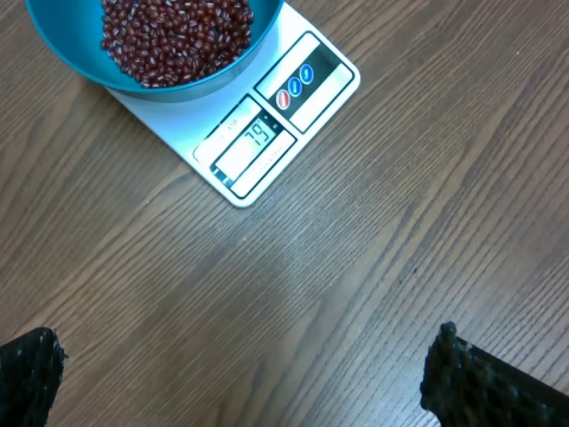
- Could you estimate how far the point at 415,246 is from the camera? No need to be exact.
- Around 0.33 m
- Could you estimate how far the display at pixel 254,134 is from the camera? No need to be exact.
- Around 0.31 m
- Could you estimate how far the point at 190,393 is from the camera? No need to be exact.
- Around 0.31 m
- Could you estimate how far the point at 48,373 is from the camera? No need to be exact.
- Around 0.08 m
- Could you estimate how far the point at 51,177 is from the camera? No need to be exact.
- Around 0.31 m
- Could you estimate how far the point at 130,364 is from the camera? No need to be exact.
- Around 0.30 m
